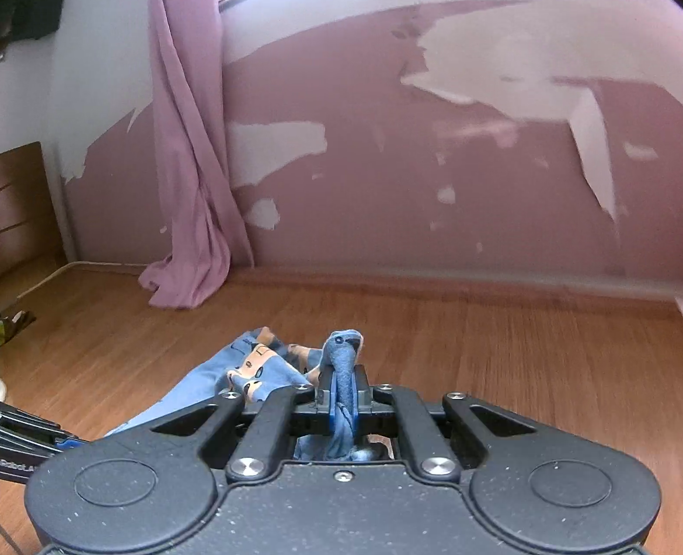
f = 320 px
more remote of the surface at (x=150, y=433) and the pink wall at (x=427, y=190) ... The pink wall at (x=427, y=190)
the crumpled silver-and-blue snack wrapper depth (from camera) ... Can't see any crumpled silver-and-blue snack wrapper
